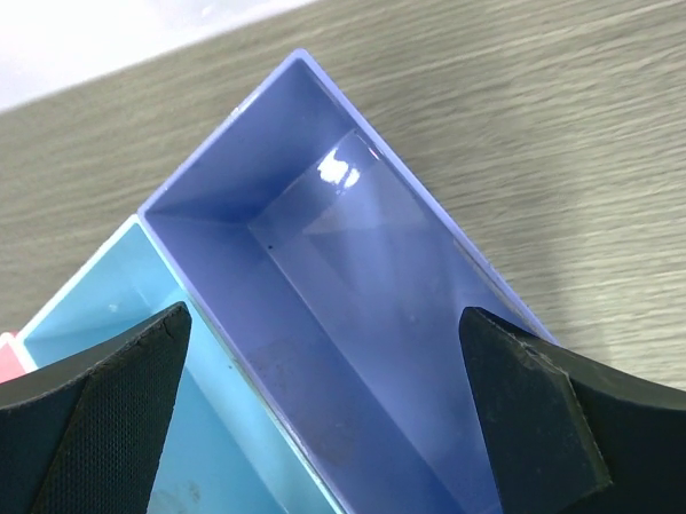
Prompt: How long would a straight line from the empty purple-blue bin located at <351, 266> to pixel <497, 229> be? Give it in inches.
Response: 2.5 in

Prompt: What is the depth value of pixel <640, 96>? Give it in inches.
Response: 6.4 in

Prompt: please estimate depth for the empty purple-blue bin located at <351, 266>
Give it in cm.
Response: 19.8 cm

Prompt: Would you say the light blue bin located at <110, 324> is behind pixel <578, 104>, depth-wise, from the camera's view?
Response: yes

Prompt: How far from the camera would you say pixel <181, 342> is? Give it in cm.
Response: 14.1 cm

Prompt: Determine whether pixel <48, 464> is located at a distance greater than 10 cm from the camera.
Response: no

